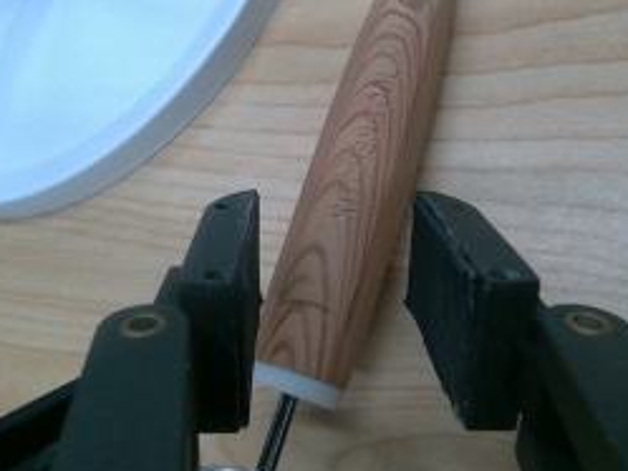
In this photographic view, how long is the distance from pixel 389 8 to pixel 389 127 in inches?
1.35

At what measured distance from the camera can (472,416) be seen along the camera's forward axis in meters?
0.079

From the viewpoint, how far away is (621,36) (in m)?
0.126

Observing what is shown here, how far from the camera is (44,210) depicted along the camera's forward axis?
0.603 feet

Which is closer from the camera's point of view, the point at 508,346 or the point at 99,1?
the point at 508,346

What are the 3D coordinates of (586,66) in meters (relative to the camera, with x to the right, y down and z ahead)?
(0.064, -0.040, 0.128)

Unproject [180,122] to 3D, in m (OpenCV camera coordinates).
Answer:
(-0.042, -0.035, 0.168)

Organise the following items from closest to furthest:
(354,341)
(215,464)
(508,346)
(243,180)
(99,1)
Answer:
1. (508,346)
2. (354,341)
3. (215,464)
4. (243,180)
5. (99,1)

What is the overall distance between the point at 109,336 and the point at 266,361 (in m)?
0.051

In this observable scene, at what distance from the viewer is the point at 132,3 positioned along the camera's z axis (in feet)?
0.606

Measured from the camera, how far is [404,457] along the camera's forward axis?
0.120 metres

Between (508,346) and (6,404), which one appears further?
(6,404)

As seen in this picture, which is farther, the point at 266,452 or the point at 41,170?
the point at 41,170

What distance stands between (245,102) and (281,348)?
8.3 centimetres

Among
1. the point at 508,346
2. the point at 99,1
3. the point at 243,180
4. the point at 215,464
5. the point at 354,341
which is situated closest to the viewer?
the point at 508,346

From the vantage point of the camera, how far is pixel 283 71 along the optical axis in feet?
0.533

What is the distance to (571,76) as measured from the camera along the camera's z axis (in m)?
0.128

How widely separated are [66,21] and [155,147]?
0.070 m

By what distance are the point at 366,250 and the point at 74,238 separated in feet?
0.353

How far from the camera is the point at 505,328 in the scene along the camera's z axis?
74 mm

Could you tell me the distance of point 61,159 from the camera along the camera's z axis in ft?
0.575

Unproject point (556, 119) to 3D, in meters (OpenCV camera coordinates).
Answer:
(0.056, -0.027, 0.127)

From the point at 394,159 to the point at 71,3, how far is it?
149 millimetres
